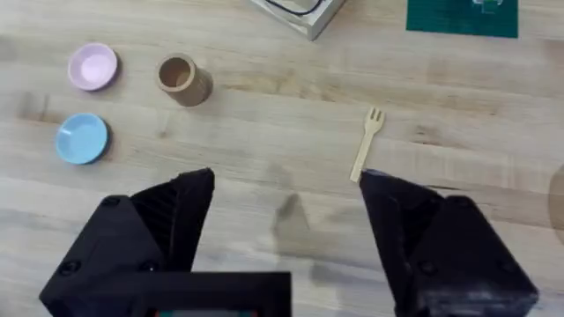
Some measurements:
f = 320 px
How far is the pink plate at (92, 67) from me, looking through this camera?
~0.510 m
What's the distance to the container at (181, 81) from the camera position?
~0.475 m
depth from camera for point (357, 166)
~0.451 m
Point (170, 110) — depth?
~0.491 m
